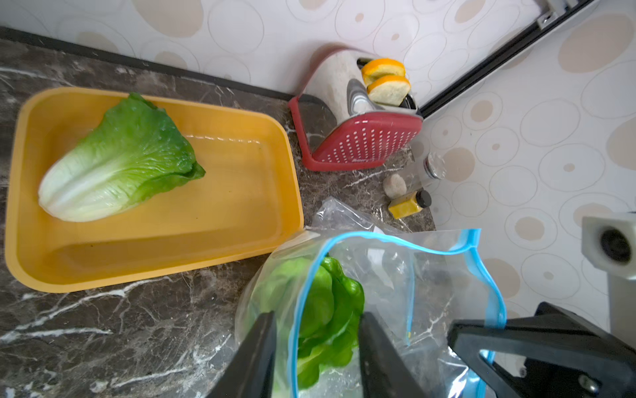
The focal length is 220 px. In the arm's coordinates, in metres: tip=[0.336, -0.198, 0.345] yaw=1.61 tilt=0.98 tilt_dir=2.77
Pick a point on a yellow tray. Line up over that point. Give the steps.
Yellow tray: pixel (223, 139)
Spot straight below the gripper: (212, 306)
Offset right in the image ~ -0.028 m, after correcting for the viewing angle (in raw pixels, the point is right of the landing spot)
Offset up in the image ~ 0.286 m
Image right, in the arm's axes = (cos(yaw), sin(yaw)) = (cos(1.61), sin(1.61)) = (-0.039, 0.999)
Image up, in the arm's axes = (-sin(yaw), cos(yaw)) = (-0.999, -0.039)
Move = offset right * image right + offset up * image up = -0.028 * (-0.039, 0.999) + 0.286 * (-0.999, -0.039) = (-0.285, -0.039) m
New position = tip + move = (0.336, -0.198) + (-0.285, -0.039) = (0.051, -0.237) m
Length of the move = sqrt((-0.285)**2 + (-0.039)**2) = 0.288 m
Lined up already (within 0.02 m)? 0.288 >= 0.02, so no
